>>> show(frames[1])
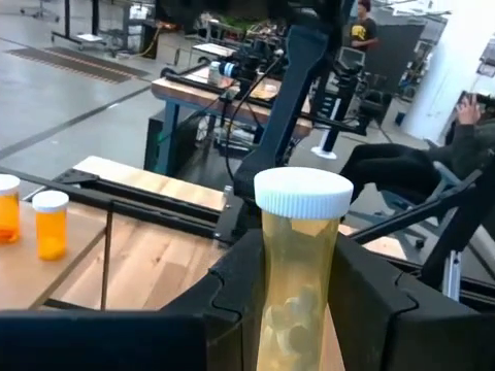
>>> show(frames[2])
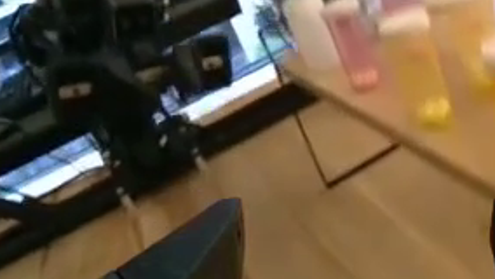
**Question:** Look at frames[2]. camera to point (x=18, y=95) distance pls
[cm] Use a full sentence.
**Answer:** The depth of point (x=18, y=95) is 124.3 centimeters.

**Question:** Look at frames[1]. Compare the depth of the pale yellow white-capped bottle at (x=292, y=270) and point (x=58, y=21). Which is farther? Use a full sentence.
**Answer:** Of the pale yellow white-capped bottle at (x=292, y=270) and point (x=58, y=21), the one sitting further away is point (x=58, y=21).

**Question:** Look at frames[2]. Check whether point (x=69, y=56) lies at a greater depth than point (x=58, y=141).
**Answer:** no

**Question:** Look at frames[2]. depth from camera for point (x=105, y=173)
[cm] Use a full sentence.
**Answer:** Seen from the camera, point (x=105, y=173) lies at a depth of 87.8 centimeters.

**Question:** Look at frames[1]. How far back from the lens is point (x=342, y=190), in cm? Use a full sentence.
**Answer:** The camera's distance to point (x=342, y=190) comes out to 8.7 centimeters.

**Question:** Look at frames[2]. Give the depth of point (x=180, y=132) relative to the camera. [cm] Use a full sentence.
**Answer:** Seen from the camera, point (x=180, y=132) lies at a depth of 81.2 centimeters.

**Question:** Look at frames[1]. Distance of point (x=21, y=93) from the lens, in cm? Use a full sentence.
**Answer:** The distance between the lens and point (x=21, y=93) is 321.5 centimeters.

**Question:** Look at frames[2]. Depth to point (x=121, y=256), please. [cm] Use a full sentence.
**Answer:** Along the camera's viewing axis, point (x=121, y=256) is 65.7 centimeters out.

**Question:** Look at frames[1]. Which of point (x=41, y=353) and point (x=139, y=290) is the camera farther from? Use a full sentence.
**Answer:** Of point (x=41, y=353) and point (x=139, y=290), the one sitting further away is point (x=139, y=290).

